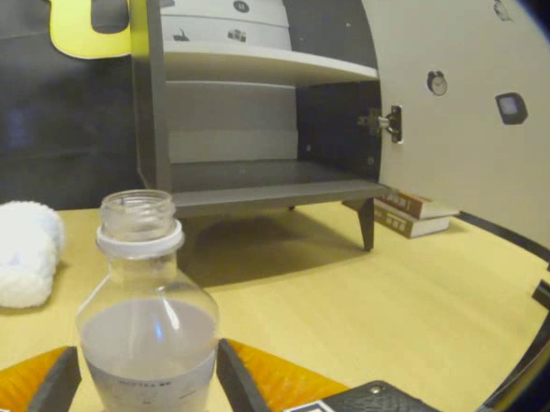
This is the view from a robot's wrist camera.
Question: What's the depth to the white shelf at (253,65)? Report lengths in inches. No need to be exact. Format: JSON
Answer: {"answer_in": 15}

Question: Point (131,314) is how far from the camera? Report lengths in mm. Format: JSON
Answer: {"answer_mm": 93}

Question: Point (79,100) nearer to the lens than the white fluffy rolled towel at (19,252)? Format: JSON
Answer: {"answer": false}

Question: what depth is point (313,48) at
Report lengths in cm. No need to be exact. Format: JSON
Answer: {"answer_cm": 57}

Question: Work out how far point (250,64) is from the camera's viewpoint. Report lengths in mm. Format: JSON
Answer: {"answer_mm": 370}

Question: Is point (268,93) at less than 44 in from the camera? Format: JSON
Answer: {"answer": true}

